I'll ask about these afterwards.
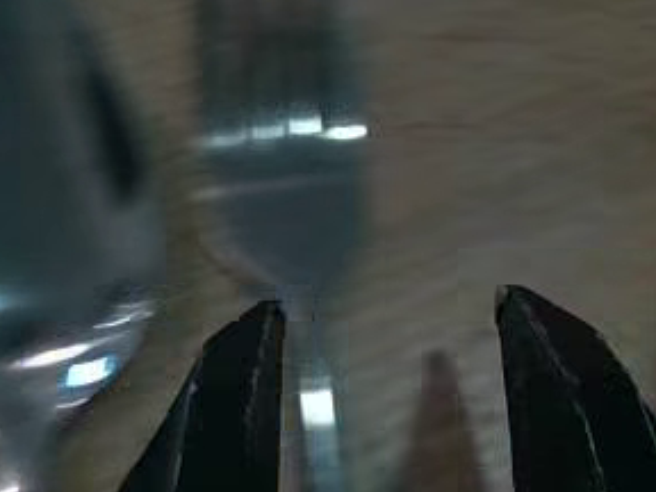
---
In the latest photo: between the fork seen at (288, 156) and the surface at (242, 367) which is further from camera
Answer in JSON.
{"estimate": "fork seen at (288, 156)"}
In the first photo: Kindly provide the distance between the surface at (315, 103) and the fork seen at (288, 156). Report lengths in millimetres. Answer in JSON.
{"estimate_mm": 9}
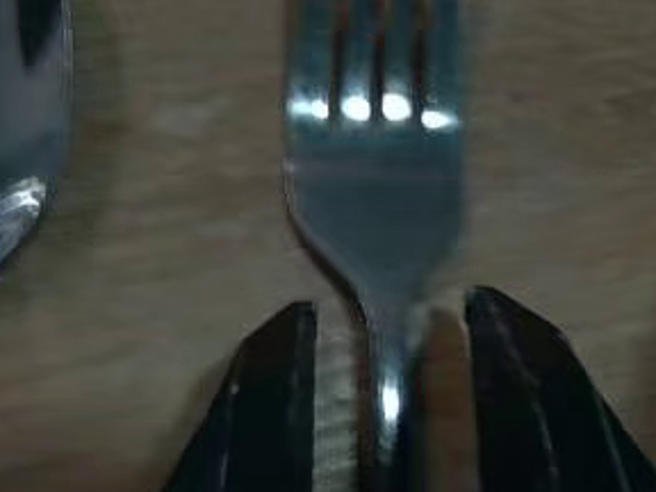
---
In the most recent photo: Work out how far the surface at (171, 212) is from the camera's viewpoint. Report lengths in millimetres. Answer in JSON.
{"estimate_mm": 113}
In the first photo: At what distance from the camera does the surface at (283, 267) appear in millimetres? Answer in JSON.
{"estimate_mm": 120}
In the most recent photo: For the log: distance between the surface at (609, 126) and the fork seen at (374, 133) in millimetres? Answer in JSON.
{"estimate_mm": 44}
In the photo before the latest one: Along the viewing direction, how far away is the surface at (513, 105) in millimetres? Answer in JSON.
{"estimate_mm": 133}
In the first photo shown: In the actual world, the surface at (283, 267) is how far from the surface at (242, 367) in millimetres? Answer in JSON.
{"estimate_mm": 33}
